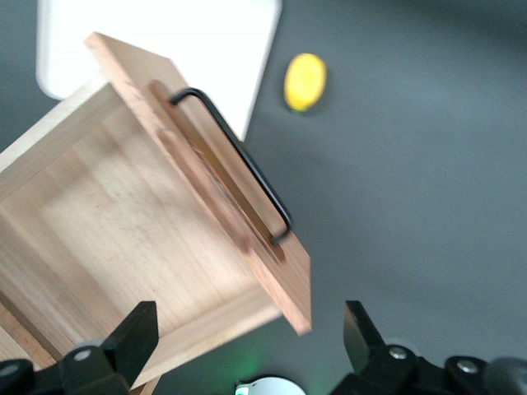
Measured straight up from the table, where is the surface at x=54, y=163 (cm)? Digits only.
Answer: 23.5
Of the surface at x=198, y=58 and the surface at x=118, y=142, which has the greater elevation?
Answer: surface at x=118, y=142
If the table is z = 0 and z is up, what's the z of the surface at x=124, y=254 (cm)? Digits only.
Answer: 22.7
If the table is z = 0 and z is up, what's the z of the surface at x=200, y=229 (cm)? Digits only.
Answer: 22.1
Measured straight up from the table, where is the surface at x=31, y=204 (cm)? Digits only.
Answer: 24.0
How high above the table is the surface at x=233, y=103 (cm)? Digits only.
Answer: 0.0
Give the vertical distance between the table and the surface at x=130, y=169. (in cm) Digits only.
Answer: 22.6
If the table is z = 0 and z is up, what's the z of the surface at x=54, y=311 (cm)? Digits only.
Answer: 24.7
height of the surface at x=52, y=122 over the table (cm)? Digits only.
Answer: 29.8
